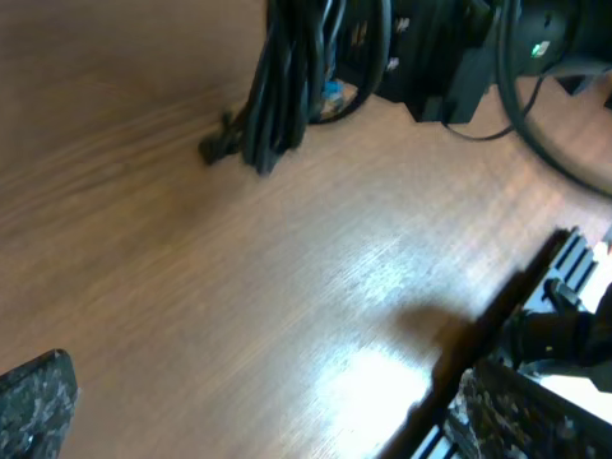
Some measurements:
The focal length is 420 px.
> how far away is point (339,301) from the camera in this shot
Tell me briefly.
Looking through the camera, point (339,301) is about 379 mm away.
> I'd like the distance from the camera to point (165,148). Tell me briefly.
The distance between the lens and point (165,148) is 329 mm.
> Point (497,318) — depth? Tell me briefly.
From the viewpoint of this photo, point (497,318) is 478 mm away.
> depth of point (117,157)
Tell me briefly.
Measured from the camera, point (117,157) is 309 mm away.
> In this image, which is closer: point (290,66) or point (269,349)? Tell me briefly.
Between point (290,66) and point (269,349), the one that comes first in depth is point (290,66).
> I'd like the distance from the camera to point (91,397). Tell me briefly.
Point (91,397) lies at roughly 266 mm from the camera.
